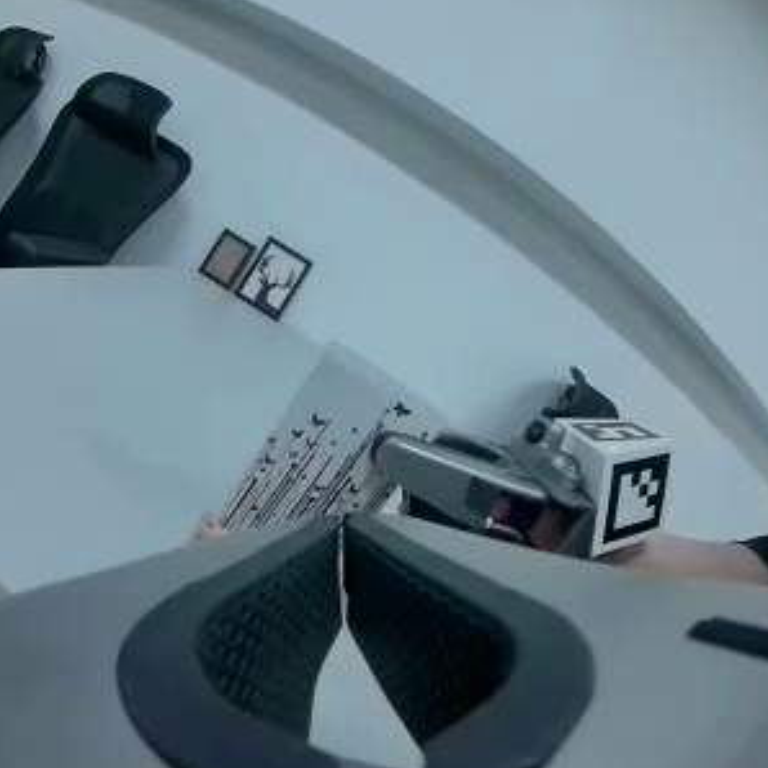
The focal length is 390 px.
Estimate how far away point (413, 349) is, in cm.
111.7
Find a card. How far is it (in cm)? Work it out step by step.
Pixel: (292, 447)
Opposite edges: (271, 434), (370, 500)
Span in pixels = sqrt((370 - 271)^2 + (500 - 434)^2) = 119 px
True span: about 7.5 cm
Depth = focal length * true span / span in pixels = 390 * 7.5 / 119 = 24.6 cm
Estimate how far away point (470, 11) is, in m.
0.823
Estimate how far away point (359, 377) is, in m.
0.225
